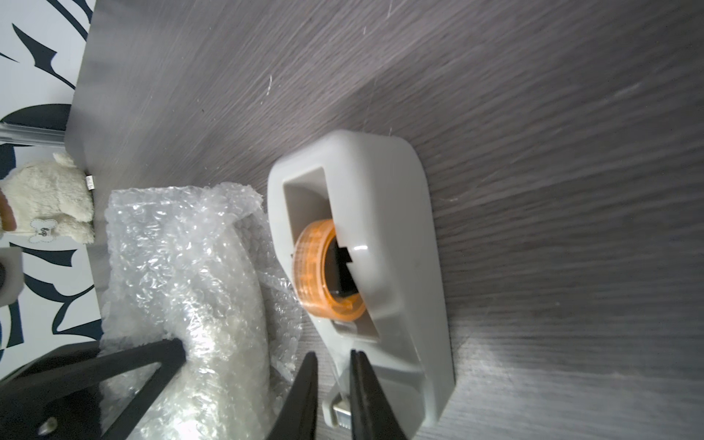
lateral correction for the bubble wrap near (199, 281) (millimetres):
89 to the left
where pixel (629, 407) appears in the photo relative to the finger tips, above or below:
below
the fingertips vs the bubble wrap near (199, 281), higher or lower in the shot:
lower
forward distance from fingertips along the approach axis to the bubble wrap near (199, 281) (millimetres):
59
